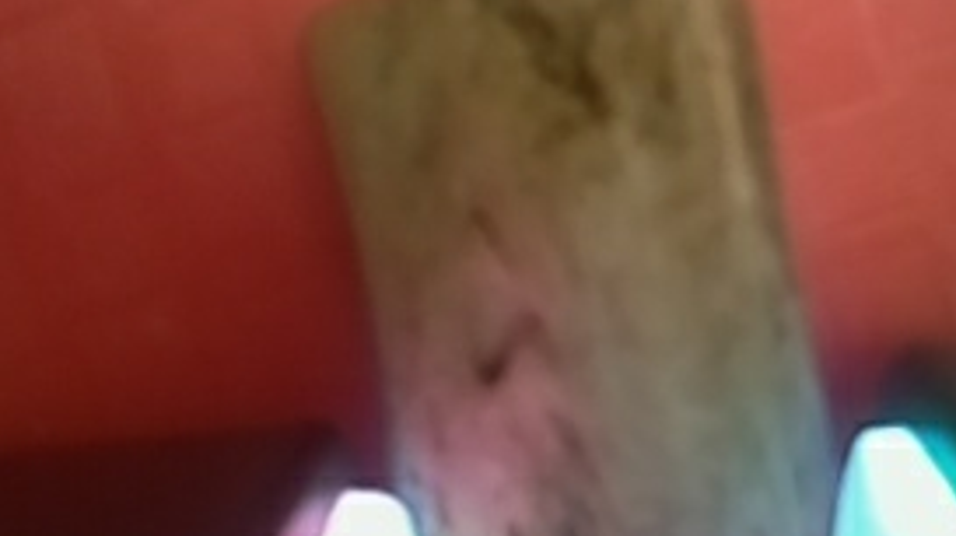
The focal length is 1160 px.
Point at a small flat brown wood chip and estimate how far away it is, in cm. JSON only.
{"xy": [583, 439], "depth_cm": 5.3}
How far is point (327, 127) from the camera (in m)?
0.061
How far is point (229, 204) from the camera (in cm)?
6.0
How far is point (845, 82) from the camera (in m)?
0.064
